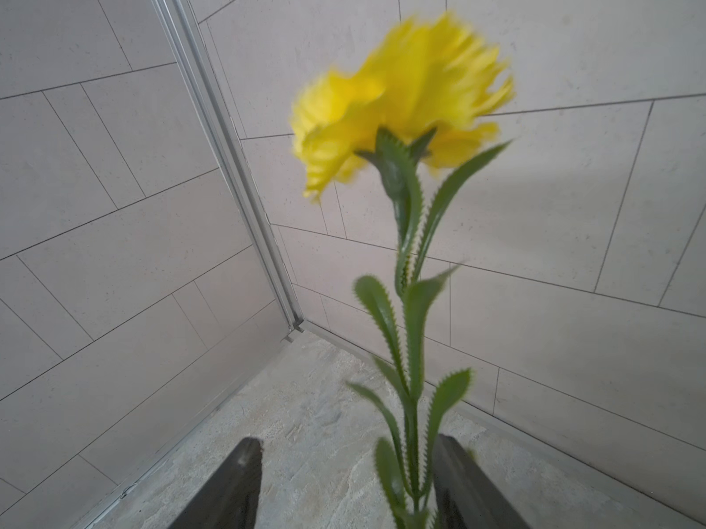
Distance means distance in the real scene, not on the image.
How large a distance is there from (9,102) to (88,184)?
0.093 metres

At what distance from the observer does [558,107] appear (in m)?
0.193

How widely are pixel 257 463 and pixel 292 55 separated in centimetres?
33.9

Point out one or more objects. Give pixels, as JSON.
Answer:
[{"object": "yellow flower", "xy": [397, 101]}]

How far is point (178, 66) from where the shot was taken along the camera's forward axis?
404mm

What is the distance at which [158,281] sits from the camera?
0.458 m

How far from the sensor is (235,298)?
0.553m

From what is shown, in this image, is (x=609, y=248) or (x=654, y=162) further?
(x=609, y=248)

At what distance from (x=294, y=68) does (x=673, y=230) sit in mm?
336

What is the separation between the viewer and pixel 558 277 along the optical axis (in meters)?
0.246

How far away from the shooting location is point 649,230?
7.64 inches

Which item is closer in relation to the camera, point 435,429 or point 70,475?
point 435,429

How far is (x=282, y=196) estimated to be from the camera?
0.453 meters

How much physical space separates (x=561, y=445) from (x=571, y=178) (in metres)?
0.291

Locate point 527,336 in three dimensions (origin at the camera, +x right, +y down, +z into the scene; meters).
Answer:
(0.172, 0.067, 0.295)

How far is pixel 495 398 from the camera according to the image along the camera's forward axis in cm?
36.7

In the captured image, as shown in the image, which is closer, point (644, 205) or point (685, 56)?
point (685, 56)

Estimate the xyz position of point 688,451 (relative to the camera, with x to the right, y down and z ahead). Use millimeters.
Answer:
(282, 146, 250)
